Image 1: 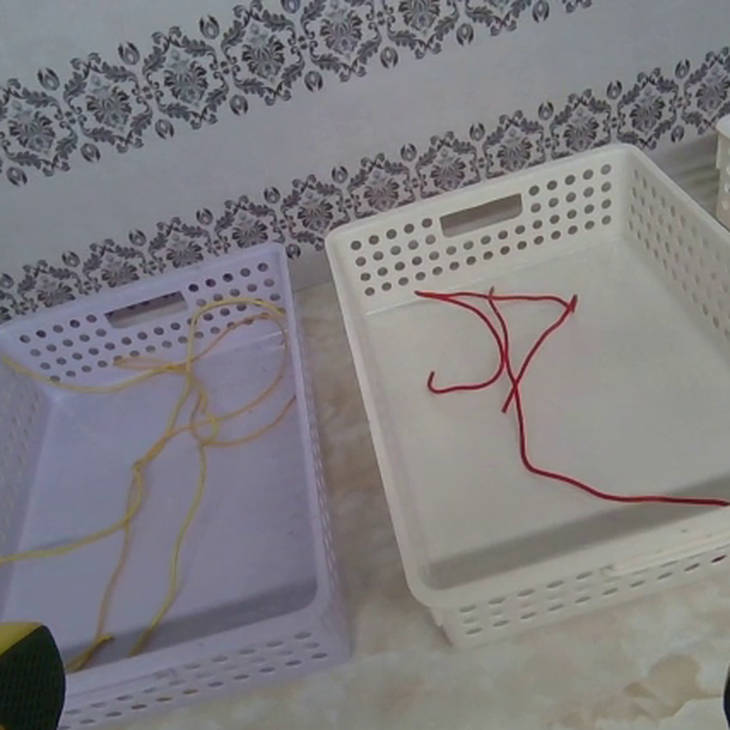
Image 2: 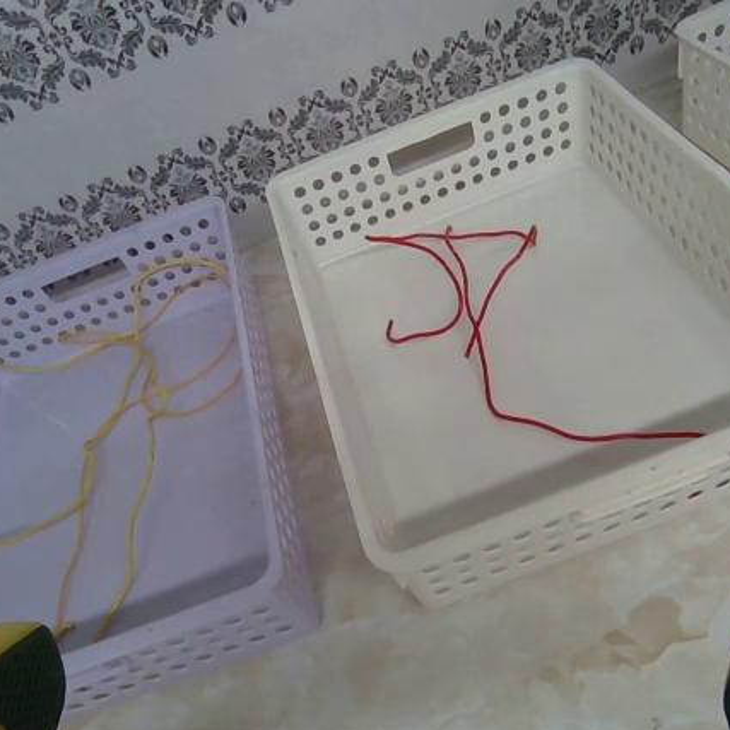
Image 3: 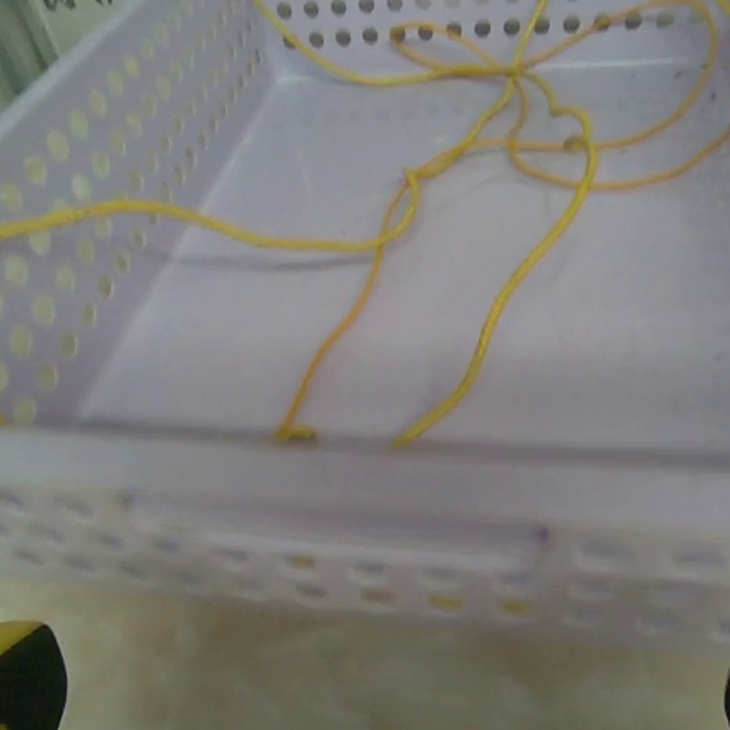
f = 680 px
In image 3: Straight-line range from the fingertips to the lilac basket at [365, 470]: 27 millimetres.
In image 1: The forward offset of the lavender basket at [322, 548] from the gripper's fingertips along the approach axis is 204 millimetres.
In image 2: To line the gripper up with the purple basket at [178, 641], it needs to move 102 millimetres left.
